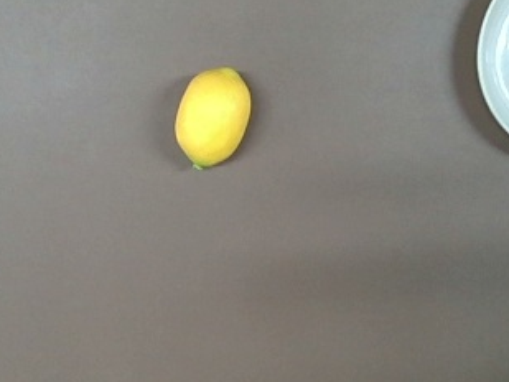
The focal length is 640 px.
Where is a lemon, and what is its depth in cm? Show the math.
Pixel: (214, 102)
Endpoints: (198, 168), (226, 68)
Size in the image = √((226 - 198)² + (168 - 68)²) = 104 px
Real size ≈ 9.0 cm
Depth = focal length · real size / size in the image = 640 · 9.0 / 104 = 55.4 cm
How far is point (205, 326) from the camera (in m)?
0.634
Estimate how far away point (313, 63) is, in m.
0.591
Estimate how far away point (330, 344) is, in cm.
63.4
